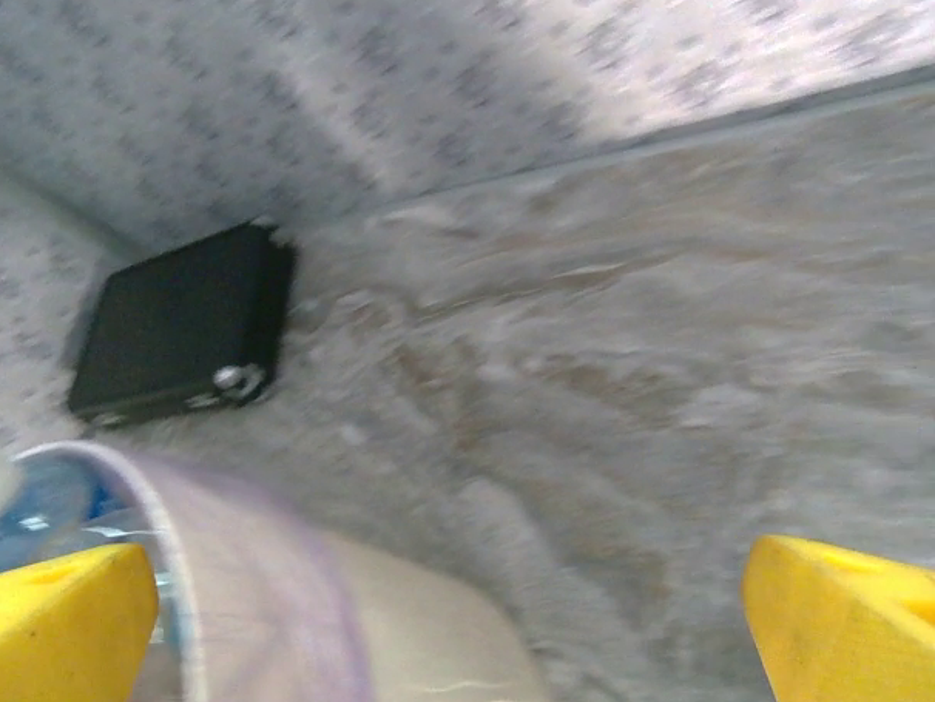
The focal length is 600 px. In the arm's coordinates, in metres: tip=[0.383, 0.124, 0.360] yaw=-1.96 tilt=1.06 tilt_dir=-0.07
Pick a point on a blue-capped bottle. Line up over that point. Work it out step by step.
Blue-capped bottle: at (6, 506)
Going straight down, the gripper lands at: (738, 657)
Error right in the image ≈ -0.208 m
Error up in the image ≈ 0.048 m
Image right, in the arm's axes = (cos(yaw), sin(yaw)) = (cos(-1.96), sin(-1.96)) = (-0.379, -0.925)
Image up, in the arm's axes = (-sin(yaw), cos(yaw)) = (0.925, -0.379)
Move = error right · image right + error up · image up = -0.208 · (-0.379, -0.925) + 0.048 · (0.925, -0.379) = (0.123, 0.174) m
New position = tip + move = (0.383, 0.124) + (0.123, 0.174) = (0.506, 0.298) m
Length of the move = √(0.123² + 0.174²) = 0.213 m
Already lined up (within 0.02 m)? 0.213 ≥ 0.02, so no
